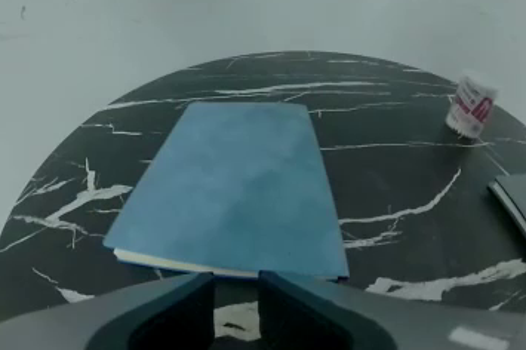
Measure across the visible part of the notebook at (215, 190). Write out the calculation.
Physical span ≈ 16.6 cm
Edges: (134, 190), (329, 190)
Apparent span = 329 - 134 = 195 px
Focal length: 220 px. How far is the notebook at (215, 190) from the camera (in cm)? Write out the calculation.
Distance from the camera = focal length × physical span / apparent span = 220 × 16.6 / 195 = 18.7 cm
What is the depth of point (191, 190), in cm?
18.2
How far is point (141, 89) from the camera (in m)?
0.396
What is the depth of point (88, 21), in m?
0.303
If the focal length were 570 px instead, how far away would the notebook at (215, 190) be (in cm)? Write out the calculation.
Distance from the camera = focal length × physical span / apparent span = 570 × 16.6 / 195 = 48.5 cm
